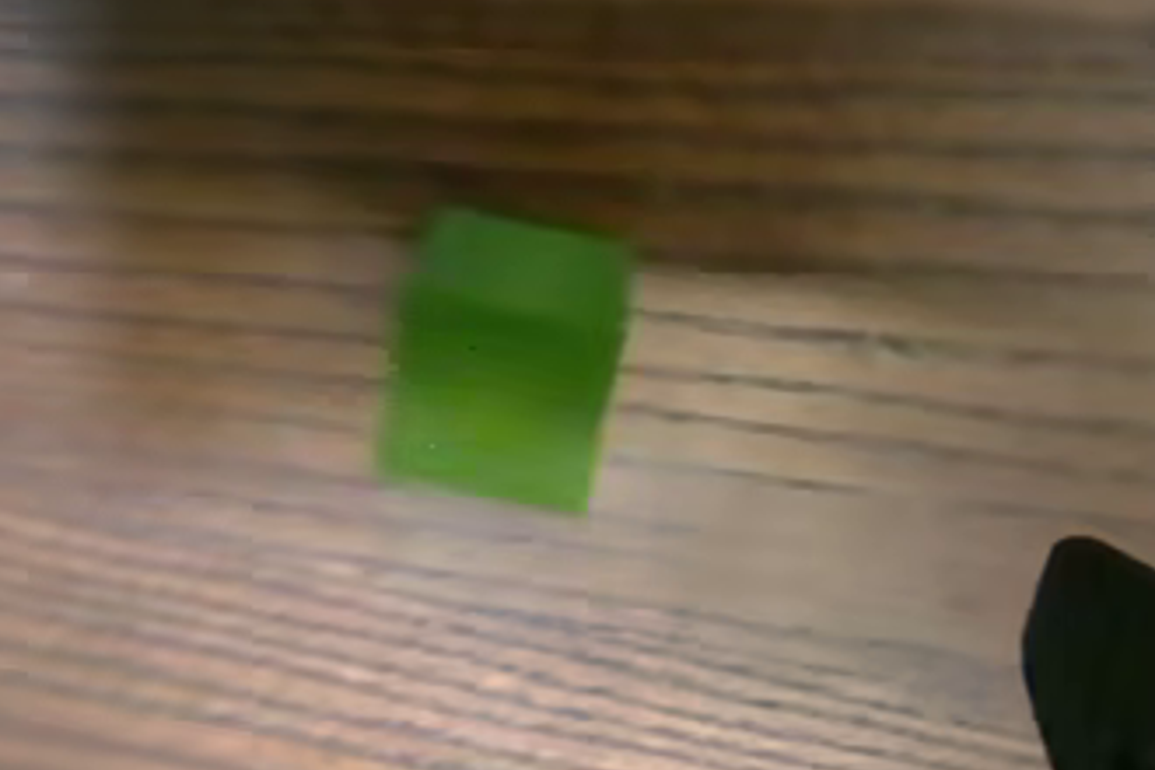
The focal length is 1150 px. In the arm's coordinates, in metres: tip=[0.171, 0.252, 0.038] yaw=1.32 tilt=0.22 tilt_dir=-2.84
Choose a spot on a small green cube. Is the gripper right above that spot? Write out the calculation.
Small green cube: at (509, 362)
Where the gripper would land: (511, 427)
Gap right in the picture ≈ -0.001 m
Gap up in the picture ≈ 0.008 m
Picture right, in the arm's axes = (cos(yaw), sin(yaw)) = (cos(1.32), sin(1.32)) = (0.248, 0.969)
Picture up, in the arm's axes = (-sin(yaw), cos(yaw)) = (-0.969, 0.248)
Move = gap right × picture right + gap up × picture up = -0.001 × (0.248, 0.969) + 0.008 × (-0.969, 0.248) = (-0.008, 0.001) m
Goal = tip + move = (0.171, 0.252) + (-0.008, 0.001) = (0.163, 0.253) m
Length of the move = √((-0.008)² + 0.001²) = 0.008 m
Lined up (within 0.02 m)? 0.008 < 0.02, so yes
